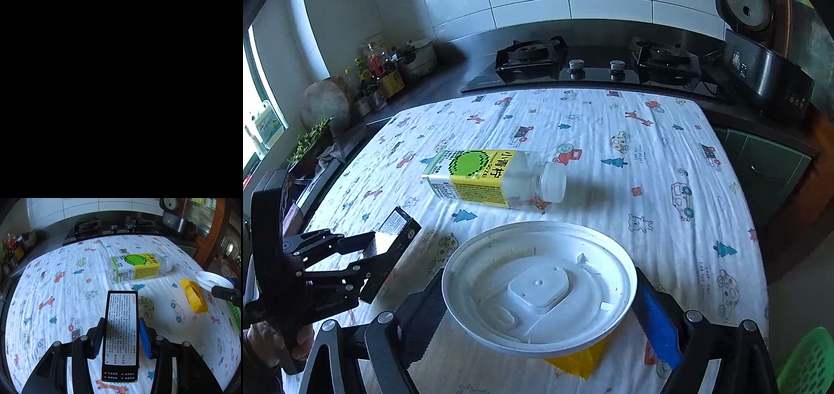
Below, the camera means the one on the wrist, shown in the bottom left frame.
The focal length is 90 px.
The distance from the camera to the yellow packet seen at [194, 295] is 153 millimetres.
The distance from the camera to the black box seen at [121, 335] is 106 millimetres.
The distance from the camera to pixel [133, 241] is 350 millimetres.
